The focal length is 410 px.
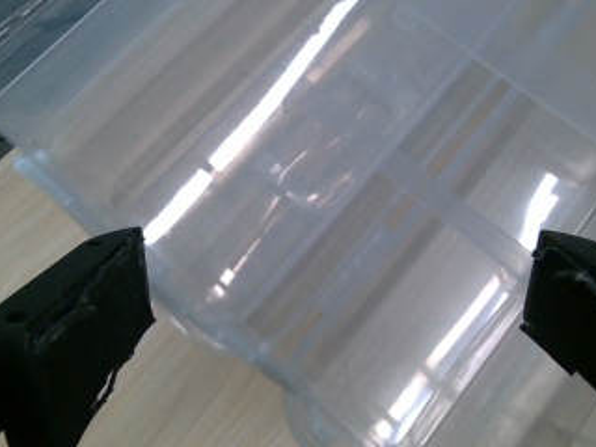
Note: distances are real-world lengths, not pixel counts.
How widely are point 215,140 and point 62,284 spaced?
0.260 metres

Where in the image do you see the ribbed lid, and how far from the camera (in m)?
[325,187], 0.308 m

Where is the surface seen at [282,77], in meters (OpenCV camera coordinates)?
(-0.013, -0.119, 0.330)

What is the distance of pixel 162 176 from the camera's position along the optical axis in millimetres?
310

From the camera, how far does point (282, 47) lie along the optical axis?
13.24 inches

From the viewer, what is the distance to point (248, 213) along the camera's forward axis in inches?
11.95

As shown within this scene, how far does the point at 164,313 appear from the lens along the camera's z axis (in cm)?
28.7

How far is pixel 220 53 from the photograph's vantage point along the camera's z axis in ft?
1.098

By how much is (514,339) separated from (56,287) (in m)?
0.297

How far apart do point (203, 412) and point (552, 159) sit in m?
0.320

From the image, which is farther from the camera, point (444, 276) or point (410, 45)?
point (410, 45)

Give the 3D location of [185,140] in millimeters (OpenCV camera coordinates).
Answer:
(-88, -65, 317)

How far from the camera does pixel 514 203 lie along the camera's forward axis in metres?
0.306

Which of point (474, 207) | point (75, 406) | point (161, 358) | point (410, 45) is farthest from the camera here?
point (410, 45)

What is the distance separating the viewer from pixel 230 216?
0.303 metres

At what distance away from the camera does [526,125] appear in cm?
32.1

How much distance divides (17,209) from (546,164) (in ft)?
1.337

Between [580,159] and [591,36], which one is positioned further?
[591,36]
